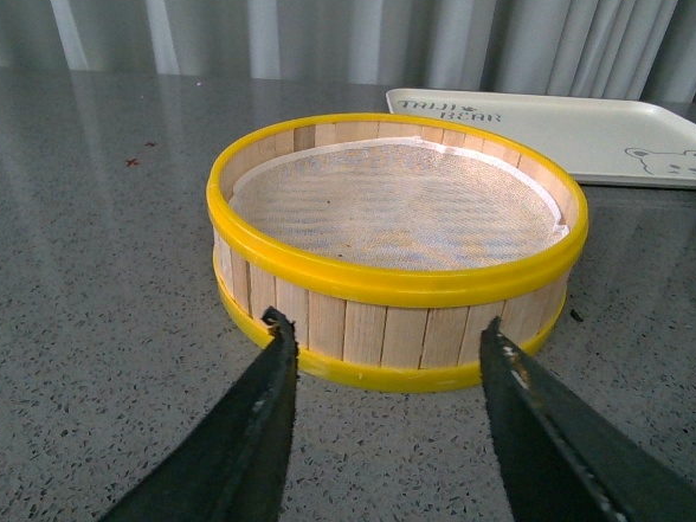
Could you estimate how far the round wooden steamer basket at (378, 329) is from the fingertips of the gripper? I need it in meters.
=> The gap is 0.103 m.
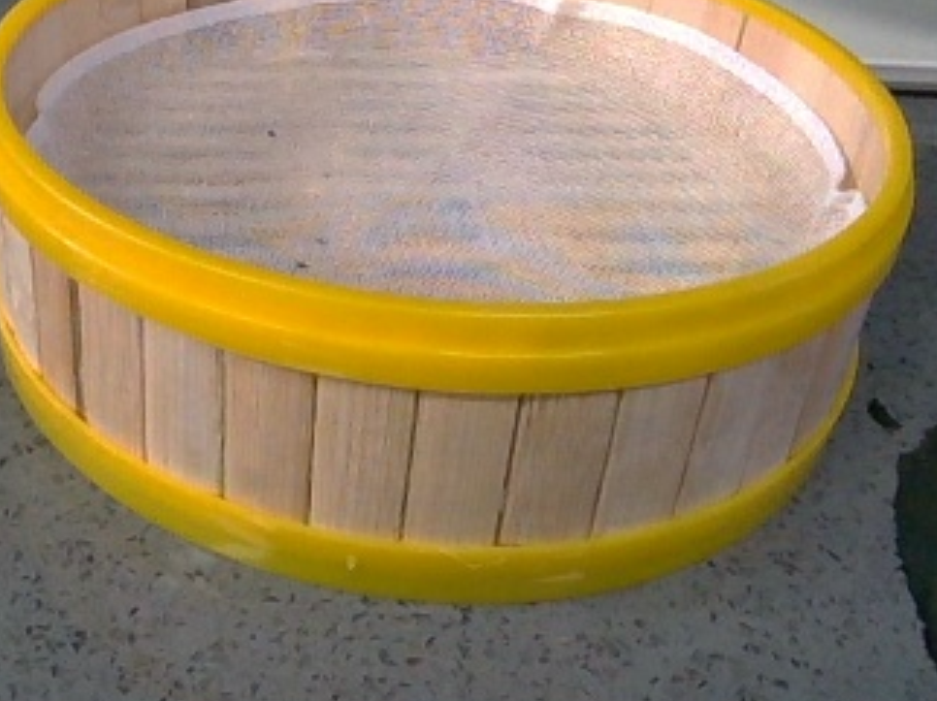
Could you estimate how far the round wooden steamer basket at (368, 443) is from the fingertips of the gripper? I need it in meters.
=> The gap is 0.102 m.
